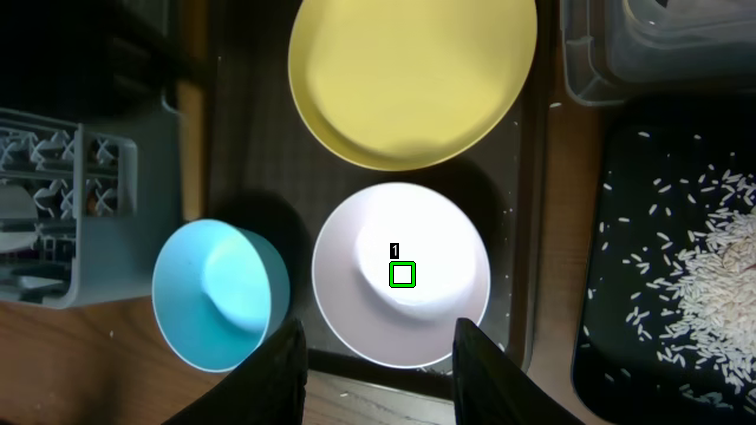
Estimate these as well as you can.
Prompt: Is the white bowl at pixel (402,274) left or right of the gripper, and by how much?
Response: 2.0cm to the right

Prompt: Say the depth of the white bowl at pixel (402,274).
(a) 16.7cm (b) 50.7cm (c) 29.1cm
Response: c

